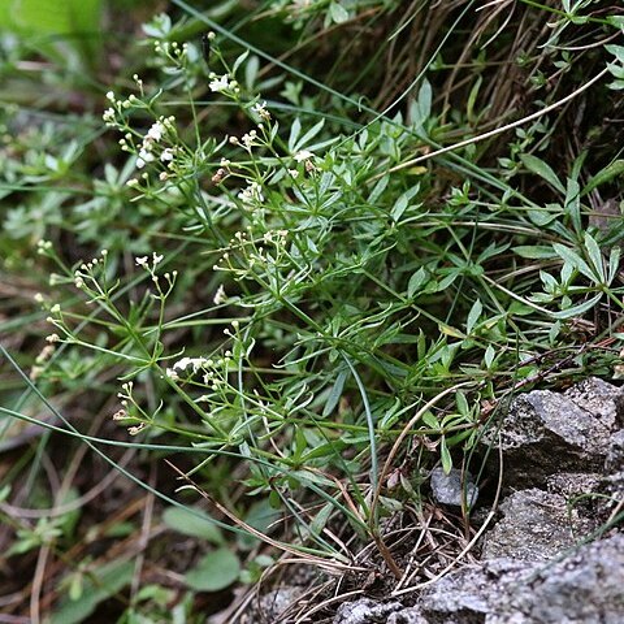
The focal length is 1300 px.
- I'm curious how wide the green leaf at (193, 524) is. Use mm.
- 11 mm
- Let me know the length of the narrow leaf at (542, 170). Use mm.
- 19 mm
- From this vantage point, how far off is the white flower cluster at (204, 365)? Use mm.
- 397 mm
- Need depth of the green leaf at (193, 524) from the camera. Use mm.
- 540 mm
